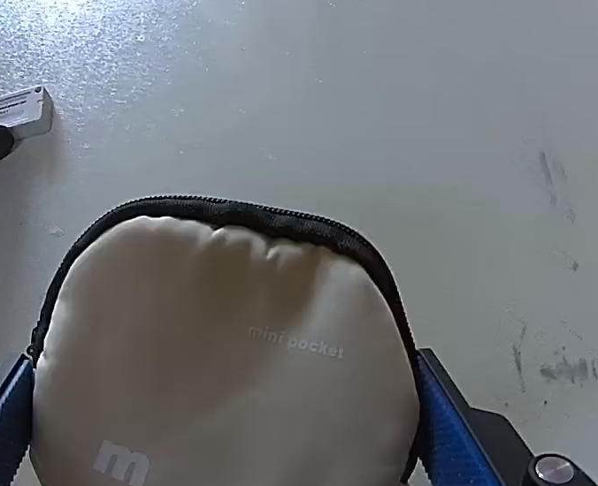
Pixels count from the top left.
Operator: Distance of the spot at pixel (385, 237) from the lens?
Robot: 18 centimetres
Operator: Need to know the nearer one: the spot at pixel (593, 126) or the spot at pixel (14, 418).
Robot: the spot at pixel (14, 418)
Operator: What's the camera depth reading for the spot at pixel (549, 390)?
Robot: 16 centimetres
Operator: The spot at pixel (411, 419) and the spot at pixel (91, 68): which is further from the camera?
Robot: the spot at pixel (91, 68)
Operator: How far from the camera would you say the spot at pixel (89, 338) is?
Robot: 10 centimetres
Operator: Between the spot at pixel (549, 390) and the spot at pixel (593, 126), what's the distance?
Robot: 11 centimetres
